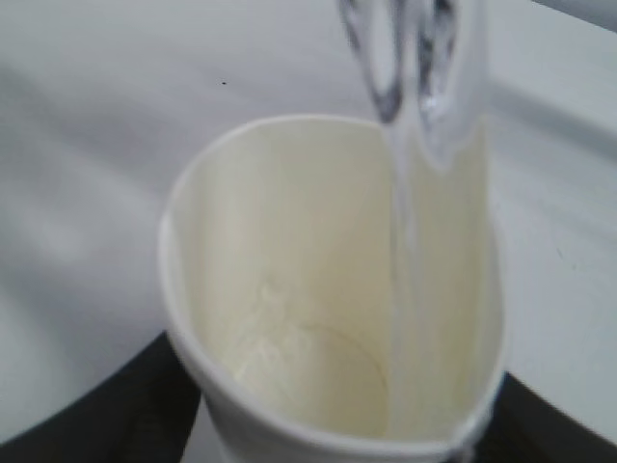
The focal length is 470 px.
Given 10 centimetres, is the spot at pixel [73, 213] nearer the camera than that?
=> no
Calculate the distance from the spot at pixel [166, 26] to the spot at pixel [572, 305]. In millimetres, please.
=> roughly 374 millimetres
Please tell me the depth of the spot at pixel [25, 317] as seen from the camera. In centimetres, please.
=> It's 20.2 centimetres away.
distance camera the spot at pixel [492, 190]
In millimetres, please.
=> Approximately 311 millimetres.
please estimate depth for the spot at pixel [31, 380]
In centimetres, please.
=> Approximately 18.4 centimetres.
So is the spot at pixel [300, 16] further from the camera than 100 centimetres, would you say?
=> no
